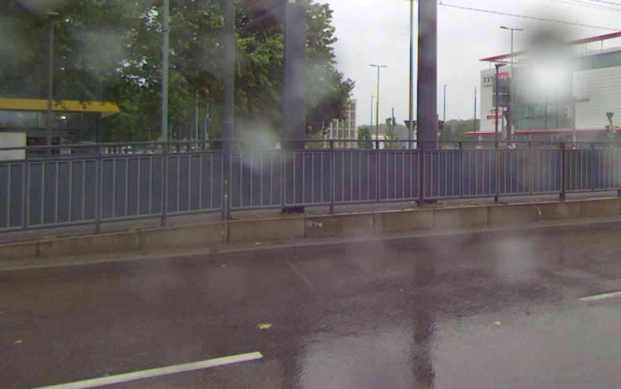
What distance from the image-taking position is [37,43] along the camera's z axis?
118 feet

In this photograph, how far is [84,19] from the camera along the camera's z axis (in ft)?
107

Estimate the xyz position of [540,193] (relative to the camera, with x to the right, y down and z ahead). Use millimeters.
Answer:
(3870, 7, 10217)

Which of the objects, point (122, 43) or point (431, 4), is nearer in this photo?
point (431, 4)

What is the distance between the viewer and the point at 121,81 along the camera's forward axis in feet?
125

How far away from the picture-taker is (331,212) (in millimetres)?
8502

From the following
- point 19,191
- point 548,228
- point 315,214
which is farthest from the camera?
point 548,228

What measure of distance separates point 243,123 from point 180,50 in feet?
25.3

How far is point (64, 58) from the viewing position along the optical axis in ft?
109

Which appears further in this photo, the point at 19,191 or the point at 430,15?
the point at 430,15

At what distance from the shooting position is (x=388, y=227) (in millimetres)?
8693

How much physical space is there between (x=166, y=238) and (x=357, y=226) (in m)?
2.46

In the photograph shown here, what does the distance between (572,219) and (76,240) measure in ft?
23.1

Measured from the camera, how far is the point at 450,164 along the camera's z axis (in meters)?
9.40

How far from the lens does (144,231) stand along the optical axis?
7.66m

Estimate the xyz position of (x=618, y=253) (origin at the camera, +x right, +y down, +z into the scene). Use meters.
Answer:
(5.51, 1.04, 10.72)

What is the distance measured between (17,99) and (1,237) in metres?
48.3

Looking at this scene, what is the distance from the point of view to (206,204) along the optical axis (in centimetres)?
798

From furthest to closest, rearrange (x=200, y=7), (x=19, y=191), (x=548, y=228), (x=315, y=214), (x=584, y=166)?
(x=200, y=7), (x=584, y=166), (x=548, y=228), (x=315, y=214), (x=19, y=191)

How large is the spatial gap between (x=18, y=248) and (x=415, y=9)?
235 inches

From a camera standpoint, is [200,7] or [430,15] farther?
[200,7]

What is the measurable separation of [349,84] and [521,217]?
5075 centimetres

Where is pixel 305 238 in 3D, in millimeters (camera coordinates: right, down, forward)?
(-40, 521, 7980)
